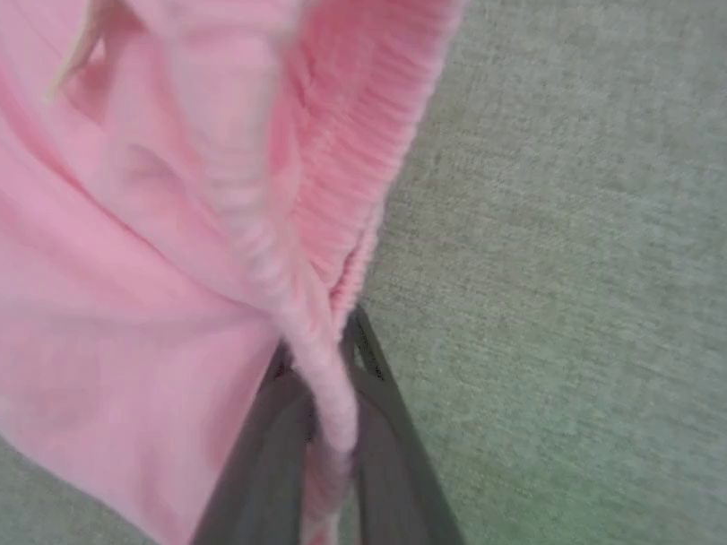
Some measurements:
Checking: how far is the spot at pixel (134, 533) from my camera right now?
about 11.2cm

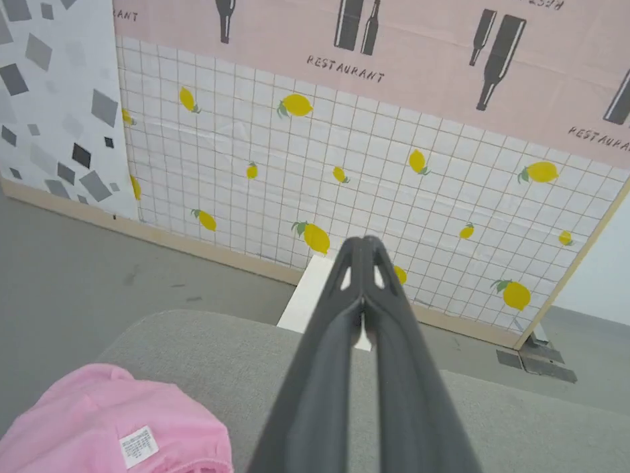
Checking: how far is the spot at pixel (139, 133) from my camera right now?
about 87.0cm

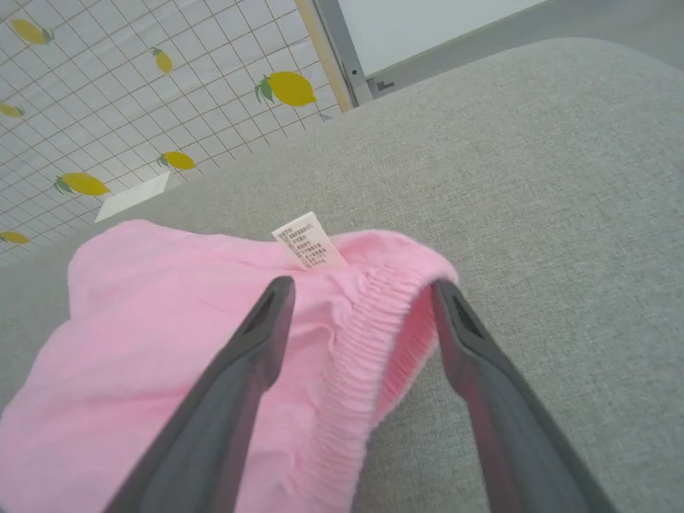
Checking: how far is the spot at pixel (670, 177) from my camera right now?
about 17.3cm

